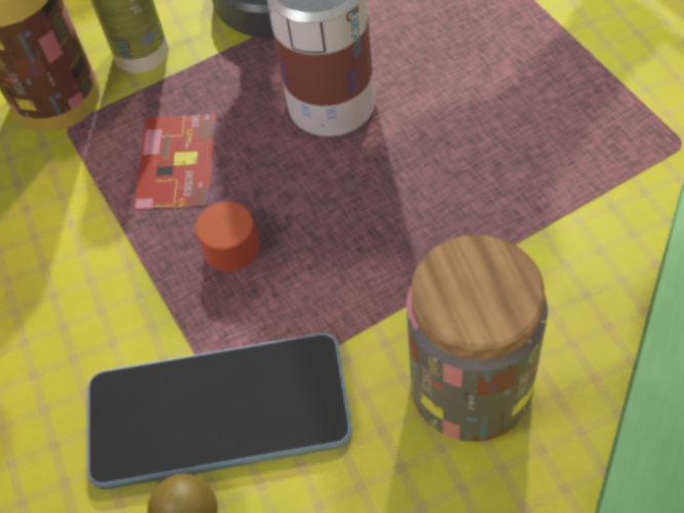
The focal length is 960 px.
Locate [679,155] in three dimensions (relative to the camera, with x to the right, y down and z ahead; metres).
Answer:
(0.243, -0.073, 0.683)

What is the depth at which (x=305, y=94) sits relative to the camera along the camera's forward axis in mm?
680

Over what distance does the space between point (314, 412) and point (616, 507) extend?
0.609 feet

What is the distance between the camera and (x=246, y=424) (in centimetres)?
59.0

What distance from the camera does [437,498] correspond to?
56.4cm

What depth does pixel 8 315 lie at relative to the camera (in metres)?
0.659

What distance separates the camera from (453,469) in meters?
0.572

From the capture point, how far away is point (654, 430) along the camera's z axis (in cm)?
56.2

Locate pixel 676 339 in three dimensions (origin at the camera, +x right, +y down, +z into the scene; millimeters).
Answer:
(208, 52, 592)

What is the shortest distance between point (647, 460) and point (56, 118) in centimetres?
48.7

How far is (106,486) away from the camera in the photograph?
0.578 metres

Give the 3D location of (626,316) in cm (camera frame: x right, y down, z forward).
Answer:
(18.4, 3.9, 61.7)

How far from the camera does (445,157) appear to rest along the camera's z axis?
0.699m

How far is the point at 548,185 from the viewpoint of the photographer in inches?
26.67

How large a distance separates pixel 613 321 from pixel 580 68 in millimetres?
221
